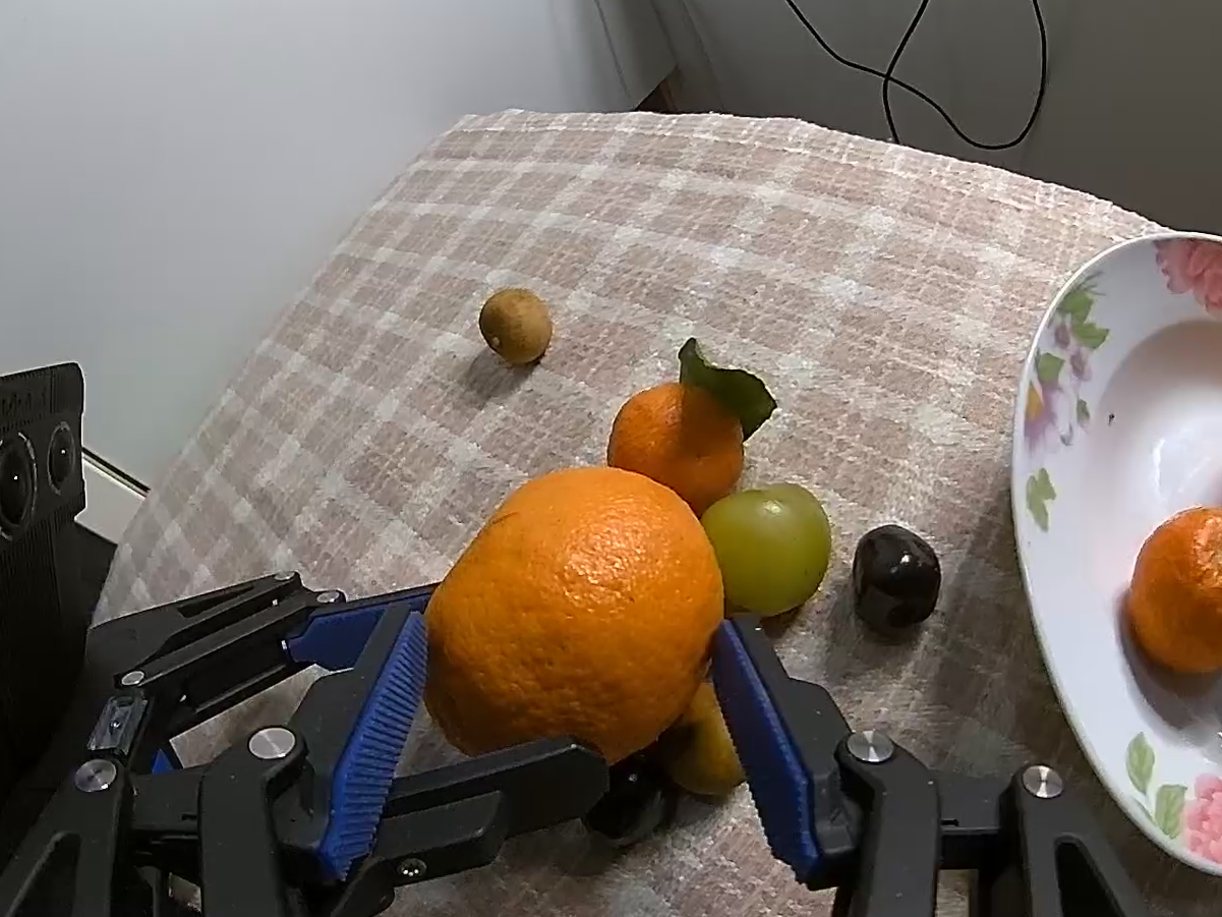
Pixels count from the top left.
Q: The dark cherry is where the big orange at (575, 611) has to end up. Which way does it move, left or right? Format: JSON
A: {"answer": "right"}
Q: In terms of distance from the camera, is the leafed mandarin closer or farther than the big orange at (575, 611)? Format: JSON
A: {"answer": "farther"}
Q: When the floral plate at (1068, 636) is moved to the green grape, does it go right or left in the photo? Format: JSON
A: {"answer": "left"}
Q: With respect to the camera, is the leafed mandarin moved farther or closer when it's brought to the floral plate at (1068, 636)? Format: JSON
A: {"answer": "closer"}
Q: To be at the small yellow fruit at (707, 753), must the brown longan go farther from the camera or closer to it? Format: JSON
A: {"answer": "closer"}
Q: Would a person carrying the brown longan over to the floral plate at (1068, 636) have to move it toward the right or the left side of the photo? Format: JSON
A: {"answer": "right"}
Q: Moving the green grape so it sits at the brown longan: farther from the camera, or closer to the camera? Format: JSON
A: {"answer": "farther"}
